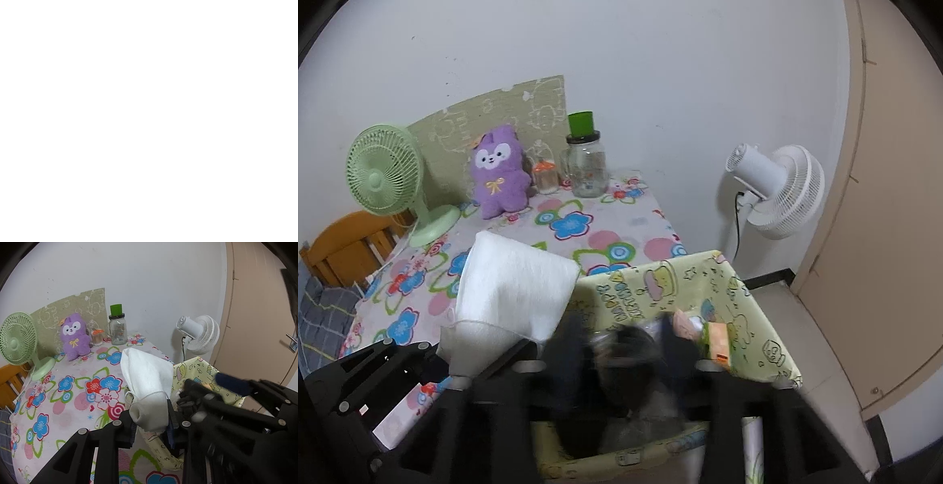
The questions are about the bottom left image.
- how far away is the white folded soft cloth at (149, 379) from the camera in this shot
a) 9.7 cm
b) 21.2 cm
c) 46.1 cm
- a)
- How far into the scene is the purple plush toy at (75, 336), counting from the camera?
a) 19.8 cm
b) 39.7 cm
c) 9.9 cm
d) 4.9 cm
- b)
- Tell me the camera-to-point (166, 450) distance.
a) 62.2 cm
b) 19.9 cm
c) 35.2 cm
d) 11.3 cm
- d)
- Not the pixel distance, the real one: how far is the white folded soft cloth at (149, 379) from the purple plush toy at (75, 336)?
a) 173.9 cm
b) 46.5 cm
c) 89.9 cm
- b)
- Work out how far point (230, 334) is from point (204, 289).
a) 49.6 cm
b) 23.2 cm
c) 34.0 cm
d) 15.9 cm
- a)
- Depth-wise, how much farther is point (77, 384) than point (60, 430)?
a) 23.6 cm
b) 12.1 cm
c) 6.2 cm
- b)
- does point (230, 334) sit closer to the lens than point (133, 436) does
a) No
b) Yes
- a)
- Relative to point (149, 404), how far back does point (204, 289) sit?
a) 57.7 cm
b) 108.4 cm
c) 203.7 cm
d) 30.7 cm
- a)
